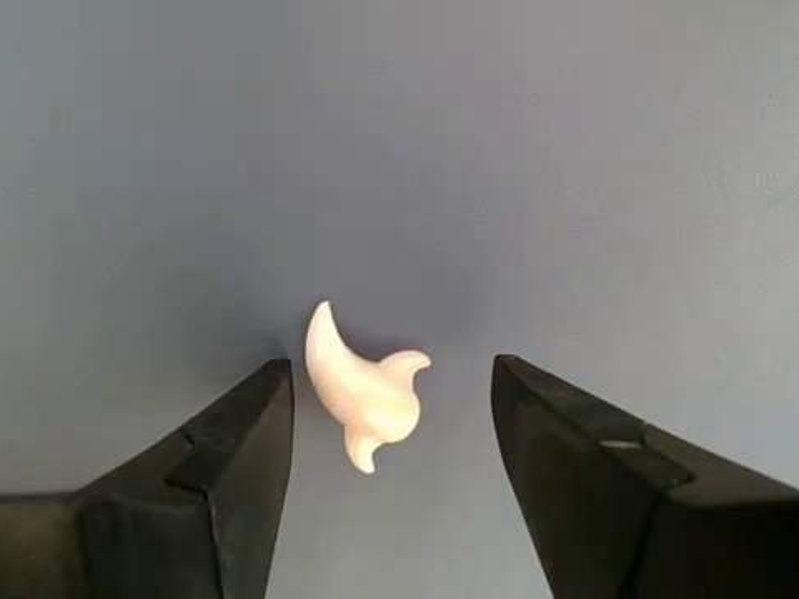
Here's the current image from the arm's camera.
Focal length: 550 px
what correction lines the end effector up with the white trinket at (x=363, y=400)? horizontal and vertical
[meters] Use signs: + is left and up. (0.006, -0.001)
